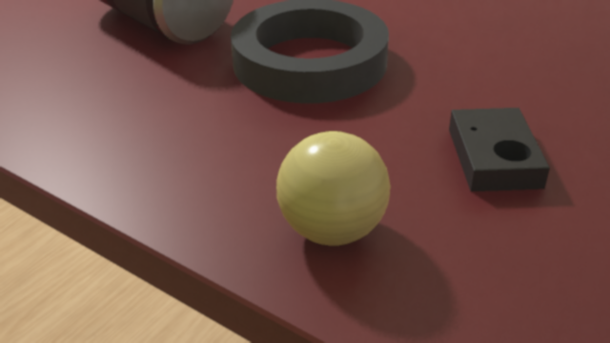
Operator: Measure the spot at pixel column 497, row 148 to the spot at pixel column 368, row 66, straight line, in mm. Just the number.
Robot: 108
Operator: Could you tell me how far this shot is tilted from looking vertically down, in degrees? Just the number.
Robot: 52
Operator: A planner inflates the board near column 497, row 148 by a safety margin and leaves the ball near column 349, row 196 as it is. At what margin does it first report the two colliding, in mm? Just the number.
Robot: 56
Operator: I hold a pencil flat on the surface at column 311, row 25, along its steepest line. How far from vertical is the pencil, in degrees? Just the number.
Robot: 0
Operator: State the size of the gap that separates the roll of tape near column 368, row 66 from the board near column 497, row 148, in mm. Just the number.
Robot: 68
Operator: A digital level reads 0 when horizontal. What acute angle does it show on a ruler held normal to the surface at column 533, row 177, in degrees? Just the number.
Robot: 0
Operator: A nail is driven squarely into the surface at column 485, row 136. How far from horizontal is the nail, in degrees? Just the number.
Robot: 90
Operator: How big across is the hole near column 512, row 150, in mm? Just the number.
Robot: 21
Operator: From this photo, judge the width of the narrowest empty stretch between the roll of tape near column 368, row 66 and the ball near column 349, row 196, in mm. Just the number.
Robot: 96
